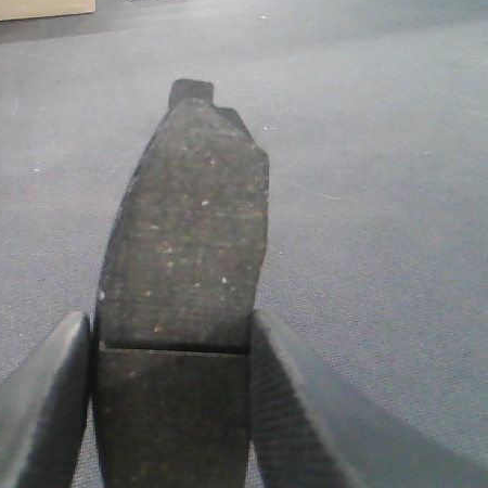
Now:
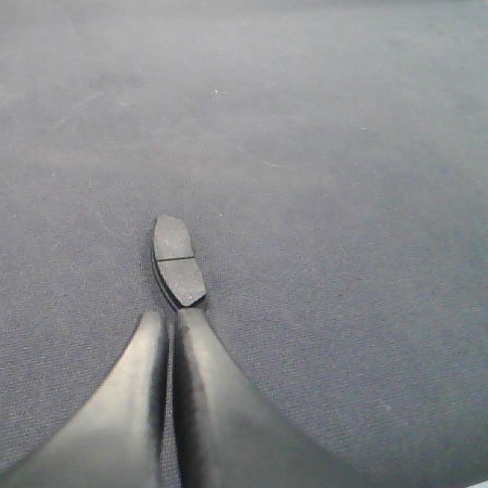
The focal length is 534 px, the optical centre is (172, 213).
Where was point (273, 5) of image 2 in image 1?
[318, 40]
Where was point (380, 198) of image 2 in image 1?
[454, 225]
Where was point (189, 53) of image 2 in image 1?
[235, 94]
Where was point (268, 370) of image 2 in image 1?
hidden
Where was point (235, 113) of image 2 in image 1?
[288, 148]
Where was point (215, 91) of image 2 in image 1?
[264, 128]
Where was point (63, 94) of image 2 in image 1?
[113, 145]
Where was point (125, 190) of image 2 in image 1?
hidden
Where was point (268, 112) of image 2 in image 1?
[322, 144]
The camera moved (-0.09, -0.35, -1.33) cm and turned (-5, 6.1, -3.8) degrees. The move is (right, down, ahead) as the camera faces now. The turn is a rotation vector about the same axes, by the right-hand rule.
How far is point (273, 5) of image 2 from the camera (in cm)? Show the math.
Match in image 1: (318, 40)
Lens distortion: small
Corrected for the turn = (318, 40) rotated by (5, -6.1, 3.8) degrees = (275, 0)
Disparity in y = 0 - 5 = -5 px, too small to triangulate
Depth ≈ 88.8 cm
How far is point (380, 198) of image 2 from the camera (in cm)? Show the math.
Match in image 1: (454, 225)
Lens distortion: small
Corrected for the turn = (454, 225) rotated by (5, -6.1, 3.8) degrees = (385, 195)
Disparity in x = 385 - 380 = 5 px, too small to triangulate
Depth ≈ 53.3 cm
